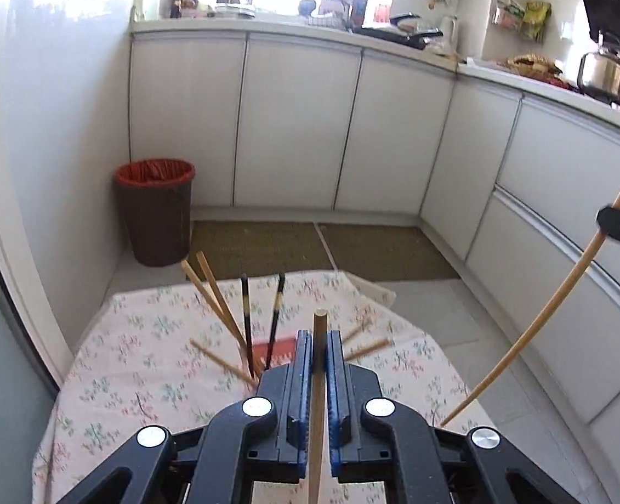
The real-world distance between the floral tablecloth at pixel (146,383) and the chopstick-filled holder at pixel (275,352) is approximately 19.5 cm.
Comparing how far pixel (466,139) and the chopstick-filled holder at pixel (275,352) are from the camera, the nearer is the chopstick-filled holder at pixel (275,352).
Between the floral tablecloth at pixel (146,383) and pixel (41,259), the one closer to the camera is the floral tablecloth at pixel (146,383).
